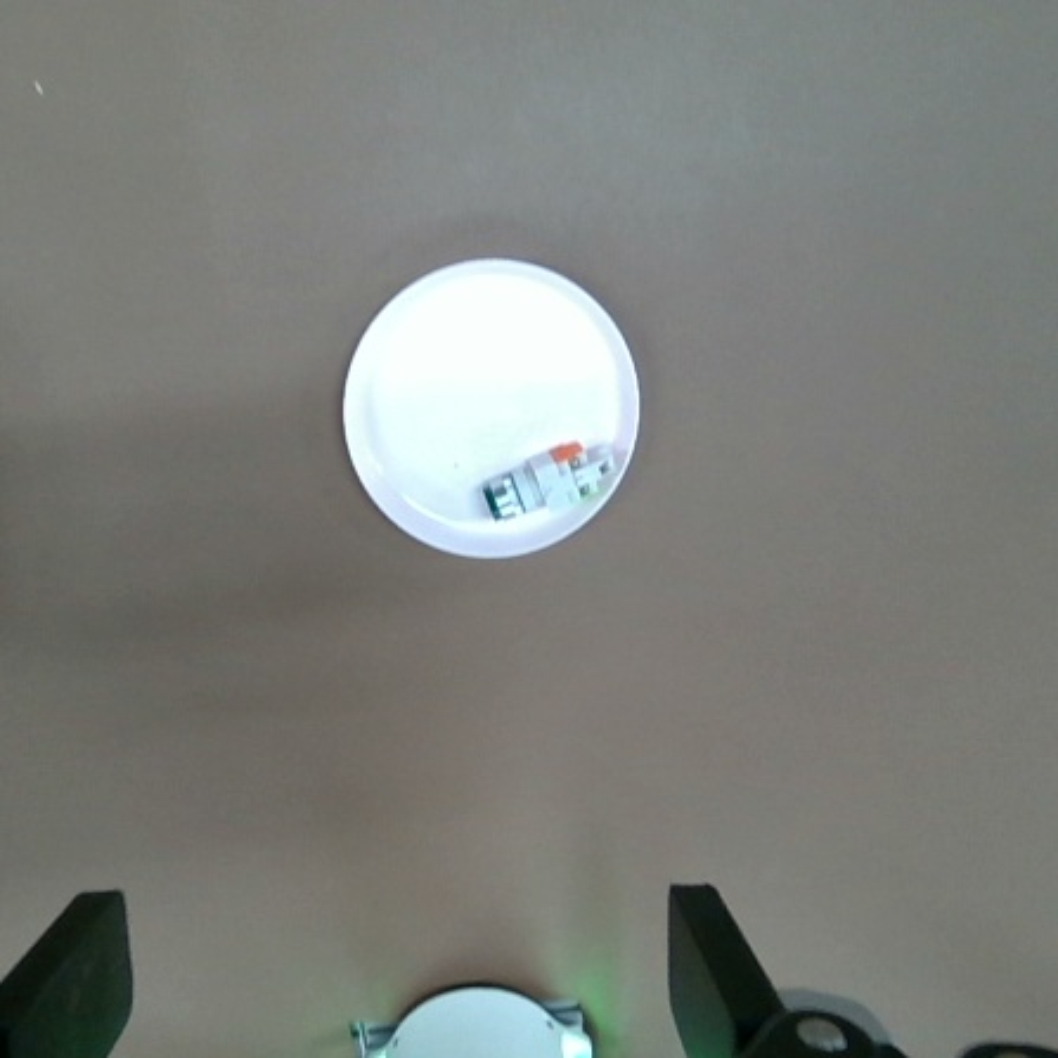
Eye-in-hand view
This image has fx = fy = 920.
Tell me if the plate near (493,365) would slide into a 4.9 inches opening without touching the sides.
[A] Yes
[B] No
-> B
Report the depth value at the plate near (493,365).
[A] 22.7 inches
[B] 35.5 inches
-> A
